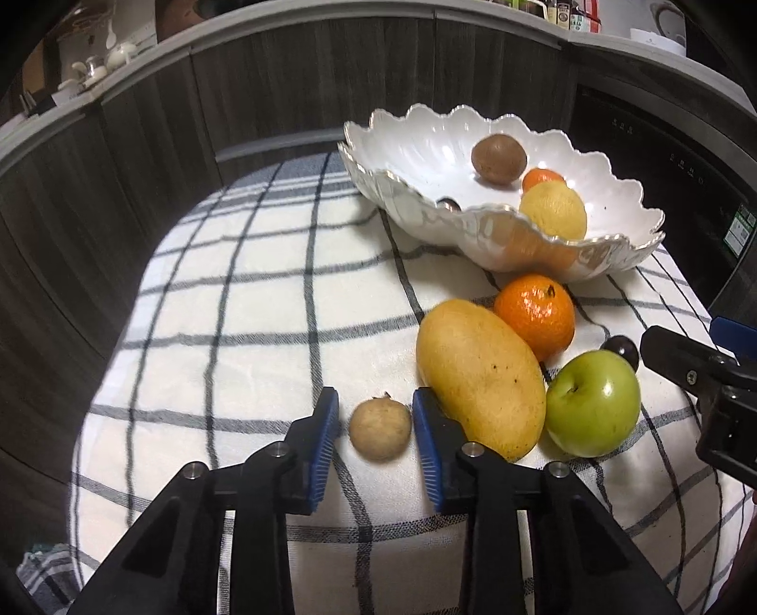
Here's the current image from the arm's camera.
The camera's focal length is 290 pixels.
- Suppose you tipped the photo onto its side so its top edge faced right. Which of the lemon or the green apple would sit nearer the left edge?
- the green apple
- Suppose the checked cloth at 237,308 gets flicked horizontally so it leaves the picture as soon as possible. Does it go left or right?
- left
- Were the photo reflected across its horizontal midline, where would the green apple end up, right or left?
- right
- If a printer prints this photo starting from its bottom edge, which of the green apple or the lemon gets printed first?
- the green apple
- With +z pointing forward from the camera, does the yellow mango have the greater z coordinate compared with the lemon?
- no
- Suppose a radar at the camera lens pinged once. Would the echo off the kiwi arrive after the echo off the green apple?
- yes
